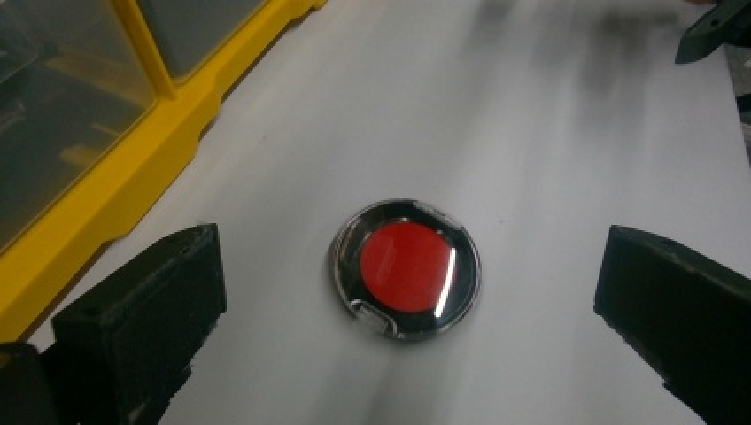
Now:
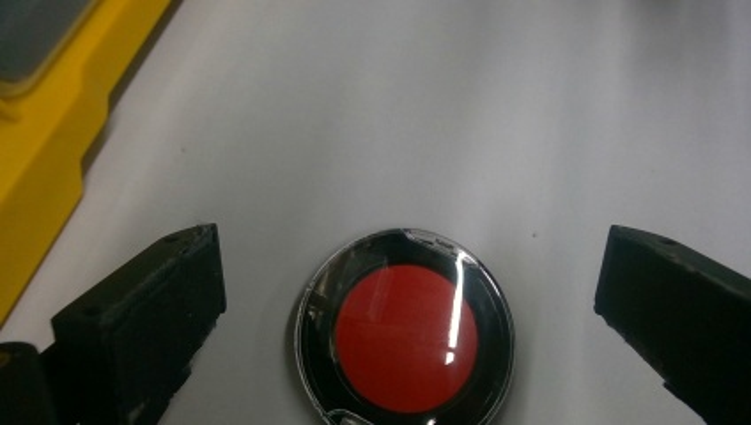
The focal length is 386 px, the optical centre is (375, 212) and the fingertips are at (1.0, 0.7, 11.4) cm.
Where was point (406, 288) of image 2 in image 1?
[410, 237]
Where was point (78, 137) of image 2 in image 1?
[203, 117]
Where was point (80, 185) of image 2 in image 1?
[194, 149]
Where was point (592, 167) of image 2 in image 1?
[546, 182]
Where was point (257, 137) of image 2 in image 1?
[315, 135]
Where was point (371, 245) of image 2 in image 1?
[388, 206]
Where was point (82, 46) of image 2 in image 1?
[218, 61]
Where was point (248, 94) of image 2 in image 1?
[313, 107]
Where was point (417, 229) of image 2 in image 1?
[421, 201]
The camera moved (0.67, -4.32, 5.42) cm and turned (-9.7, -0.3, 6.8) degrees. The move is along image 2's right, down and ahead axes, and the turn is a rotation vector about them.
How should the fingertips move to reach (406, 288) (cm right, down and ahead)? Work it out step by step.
Same point in image 1: (410, 237)
Lens distortion: small
Corrected for the turn = (410, 237) rotated by (9.7, 0.3, -6.8) degrees = (411, 167)
Disparity in y = 167 − 288 = -121 px
Pixels from centre = 167 − 212 = -45 px
Depth = (focal length × move down − pixels from centre × move ahead) / disparity = (386 × (-4.32) − (-45) × 5.42) / (-121) = (-1667.52 − (-243.9)) / (-121) = -1423.62 / (-121) = 11.8 cm
Right of the camera = (x − centre x) × depth / focal length = (406 − 375) × 11.8 / 386 = 0.9 cm
Down from the camera = (y − centre y) × depth / focal length = (288 − 212) × 11.8 / 386 = 2.3 cm
From the fingertips = (right, down, depth) − fingertips = (0.9, 2.3, 11.8) − (1.0, 0.7, 11.4) = (-0.1, 1.6, 0.4) cm
Between the fingers? maybe
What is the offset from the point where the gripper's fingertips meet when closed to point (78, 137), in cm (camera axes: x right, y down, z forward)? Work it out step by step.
Same point in image 1: (203, 117)
Lens distortion: small
Corrected for the turn = (203, 117) rotated by (9.7, 0.3, -6.8) degrees = (182, 67)
Disparity in x = 182 − 78 = 104 px
Pixels from centre = 182 − 375 = -193 px
Depth = (focal length × move right − pixels from centre × move ahead) / disparity = (386 × 0.67 − (-193) × 5.42) / 104 = (258.62 − (-1046.06)) / 104 = 1304.68 / 104 = 12.5 cm
Right of the camera = (x − centre x) × depth / focal length = (78 − 375) × 12.5 / 386 = -9.6 cm
Down from the camera = (y − centre y) × depth / focal length = (137 − 212) × 12.5 / 386 = -2.4 cm
From the fingertips = (right, down, depth) − fingertips = (-9.6, -2.4, 12.5) − (1.0, 0.7, 11.4) = (-10.6, -3.1, 1.1) cm
Between the fingers? no
